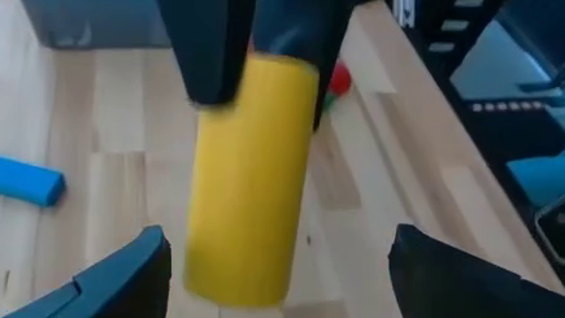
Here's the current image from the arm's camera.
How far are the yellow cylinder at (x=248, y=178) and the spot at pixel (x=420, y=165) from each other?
~0.329 m

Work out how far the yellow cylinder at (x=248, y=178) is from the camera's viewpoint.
~0.099 m

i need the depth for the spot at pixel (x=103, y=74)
~0.392 m

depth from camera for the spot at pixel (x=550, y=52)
~2.060 m

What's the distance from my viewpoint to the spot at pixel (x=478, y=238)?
~0.360 m

